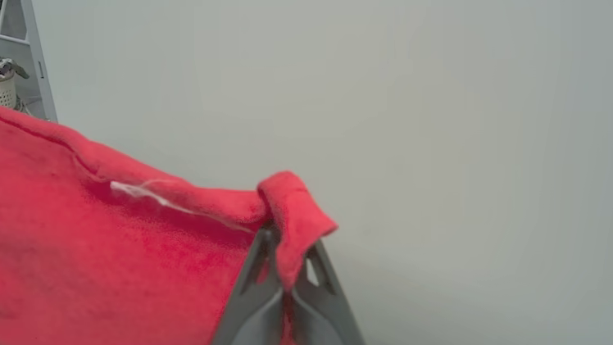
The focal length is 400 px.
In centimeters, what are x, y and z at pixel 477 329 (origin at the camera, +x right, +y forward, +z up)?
(23.0, 54.9, -21.2)

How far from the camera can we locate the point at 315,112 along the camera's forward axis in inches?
20.59

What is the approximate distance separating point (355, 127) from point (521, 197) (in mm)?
200

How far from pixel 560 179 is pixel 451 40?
18.2 cm

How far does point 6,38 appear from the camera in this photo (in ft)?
7.115

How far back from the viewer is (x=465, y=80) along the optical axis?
432 mm

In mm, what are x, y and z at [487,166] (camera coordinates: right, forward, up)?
(197, 459, 6)

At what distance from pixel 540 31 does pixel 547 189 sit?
161mm

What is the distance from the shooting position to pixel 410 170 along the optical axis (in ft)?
1.635

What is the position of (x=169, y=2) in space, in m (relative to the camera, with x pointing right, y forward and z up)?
(-0.190, 0.554, 0.236)

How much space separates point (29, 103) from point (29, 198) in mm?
1743

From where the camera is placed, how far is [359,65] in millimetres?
474

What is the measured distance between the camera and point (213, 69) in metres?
0.568

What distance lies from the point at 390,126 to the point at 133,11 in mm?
413

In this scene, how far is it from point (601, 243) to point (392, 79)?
280 mm

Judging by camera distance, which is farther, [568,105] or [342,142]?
[342,142]

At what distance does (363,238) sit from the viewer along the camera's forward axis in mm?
570

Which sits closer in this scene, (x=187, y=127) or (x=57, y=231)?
(x=57, y=231)

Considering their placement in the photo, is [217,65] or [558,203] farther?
[217,65]

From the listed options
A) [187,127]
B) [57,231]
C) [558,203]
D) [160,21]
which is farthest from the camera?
[187,127]

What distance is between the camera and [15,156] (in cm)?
16.7

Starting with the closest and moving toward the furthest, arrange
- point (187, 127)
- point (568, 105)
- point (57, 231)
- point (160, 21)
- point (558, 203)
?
point (57, 231)
point (568, 105)
point (558, 203)
point (160, 21)
point (187, 127)

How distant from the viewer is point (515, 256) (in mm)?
487
